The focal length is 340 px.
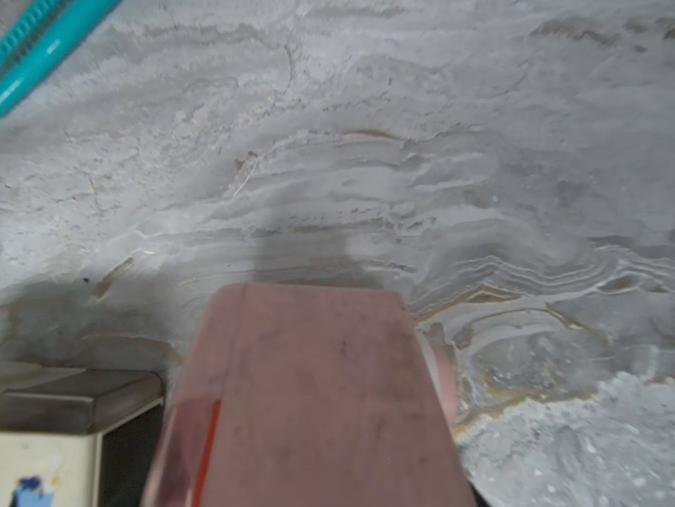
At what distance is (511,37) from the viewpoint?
17.8 cm

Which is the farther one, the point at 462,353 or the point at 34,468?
the point at 462,353

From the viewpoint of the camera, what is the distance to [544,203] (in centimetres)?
16.1

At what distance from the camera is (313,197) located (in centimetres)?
15.7

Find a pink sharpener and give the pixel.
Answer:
(315, 414)

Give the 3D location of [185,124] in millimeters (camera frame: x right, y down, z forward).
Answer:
(-75, -59, 162)

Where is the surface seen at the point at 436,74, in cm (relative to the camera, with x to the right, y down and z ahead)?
(4.6, -7.9, 17.2)

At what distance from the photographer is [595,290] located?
155mm

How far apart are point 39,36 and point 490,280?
243mm

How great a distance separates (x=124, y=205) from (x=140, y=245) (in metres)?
0.02

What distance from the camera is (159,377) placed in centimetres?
13.9

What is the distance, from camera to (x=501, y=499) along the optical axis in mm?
140

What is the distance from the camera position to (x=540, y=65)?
0.572 ft

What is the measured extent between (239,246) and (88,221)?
7.5 cm

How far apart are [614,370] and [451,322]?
0.07m

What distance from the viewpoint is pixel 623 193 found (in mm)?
163

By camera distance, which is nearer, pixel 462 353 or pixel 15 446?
pixel 15 446
